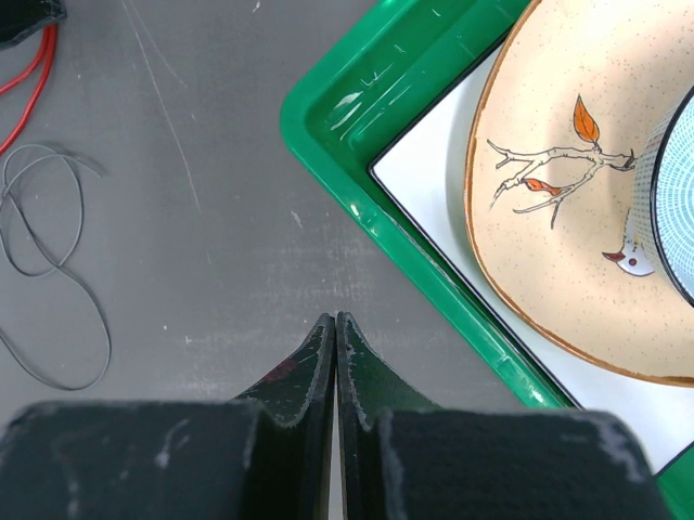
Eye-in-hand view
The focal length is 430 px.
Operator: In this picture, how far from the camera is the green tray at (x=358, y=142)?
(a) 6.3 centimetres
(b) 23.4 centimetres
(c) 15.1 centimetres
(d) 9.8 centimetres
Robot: b
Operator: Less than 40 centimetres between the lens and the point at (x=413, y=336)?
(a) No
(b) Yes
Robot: b
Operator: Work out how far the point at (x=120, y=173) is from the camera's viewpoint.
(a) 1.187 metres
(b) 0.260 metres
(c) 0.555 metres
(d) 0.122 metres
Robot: b
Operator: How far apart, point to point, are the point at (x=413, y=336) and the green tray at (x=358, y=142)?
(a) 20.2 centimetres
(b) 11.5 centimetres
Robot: b
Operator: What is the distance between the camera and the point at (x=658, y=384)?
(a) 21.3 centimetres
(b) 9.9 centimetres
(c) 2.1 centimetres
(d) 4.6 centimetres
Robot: a
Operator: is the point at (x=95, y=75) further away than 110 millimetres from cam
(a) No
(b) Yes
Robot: b
